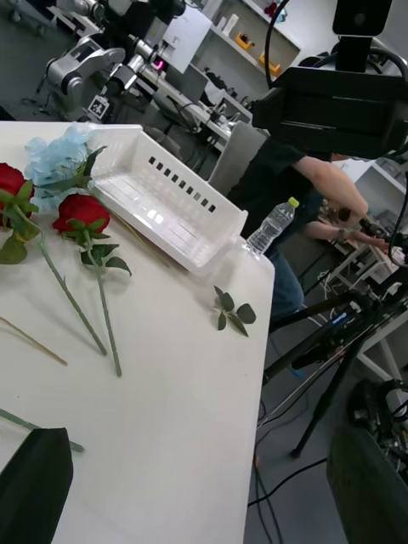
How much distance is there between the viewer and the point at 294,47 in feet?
15.246

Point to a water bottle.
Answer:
[270, 225]

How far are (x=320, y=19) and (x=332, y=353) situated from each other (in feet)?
16.582

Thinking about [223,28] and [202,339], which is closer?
[202,339]

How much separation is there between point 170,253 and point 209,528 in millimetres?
454

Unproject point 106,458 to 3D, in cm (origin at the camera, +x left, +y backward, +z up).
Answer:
(9.8, -33.9, -19.2)

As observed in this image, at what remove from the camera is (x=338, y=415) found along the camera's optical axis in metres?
2.153

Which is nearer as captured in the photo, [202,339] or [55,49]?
[202,339]

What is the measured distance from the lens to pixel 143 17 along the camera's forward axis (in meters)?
1.823

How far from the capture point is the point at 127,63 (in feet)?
6.362

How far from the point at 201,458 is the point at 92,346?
0.639 feet

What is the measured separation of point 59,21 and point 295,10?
3.279 m

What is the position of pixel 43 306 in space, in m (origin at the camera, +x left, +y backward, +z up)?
(0.203, -0.426, -0.044)

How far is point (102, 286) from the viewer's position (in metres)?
0.507

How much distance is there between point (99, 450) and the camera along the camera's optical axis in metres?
0.340

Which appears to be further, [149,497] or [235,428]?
[235,428]

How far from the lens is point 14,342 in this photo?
14.50 inches

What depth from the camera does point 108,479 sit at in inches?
12.82
